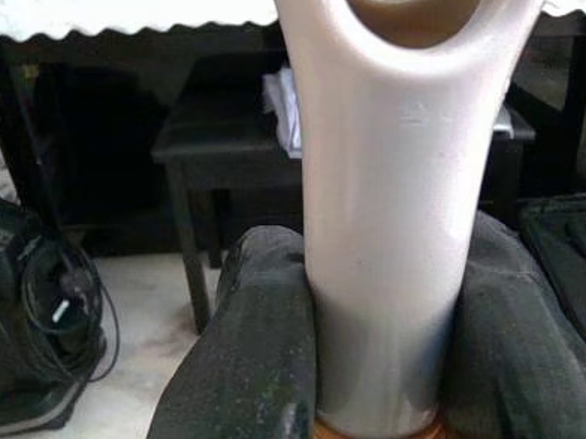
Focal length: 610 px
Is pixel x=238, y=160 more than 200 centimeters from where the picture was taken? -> nope
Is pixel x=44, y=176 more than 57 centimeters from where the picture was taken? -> yep
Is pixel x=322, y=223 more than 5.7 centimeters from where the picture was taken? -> yep
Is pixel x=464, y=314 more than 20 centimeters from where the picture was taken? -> nope
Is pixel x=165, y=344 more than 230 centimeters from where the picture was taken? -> nope
